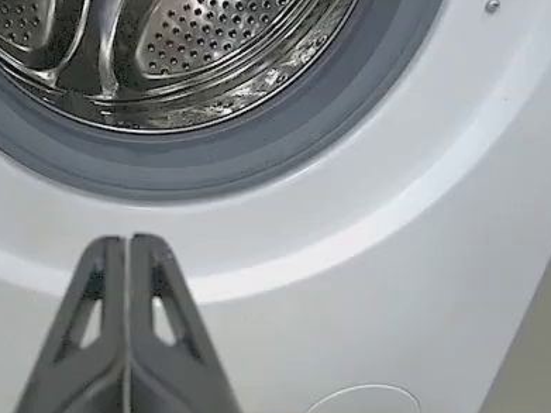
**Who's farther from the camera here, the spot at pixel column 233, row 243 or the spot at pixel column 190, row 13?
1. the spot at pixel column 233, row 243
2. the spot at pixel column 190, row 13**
2

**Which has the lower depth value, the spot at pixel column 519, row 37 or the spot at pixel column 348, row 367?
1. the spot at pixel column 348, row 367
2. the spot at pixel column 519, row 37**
2

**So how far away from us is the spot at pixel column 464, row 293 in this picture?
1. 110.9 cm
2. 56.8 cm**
2

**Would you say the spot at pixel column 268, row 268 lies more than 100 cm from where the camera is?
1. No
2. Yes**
1

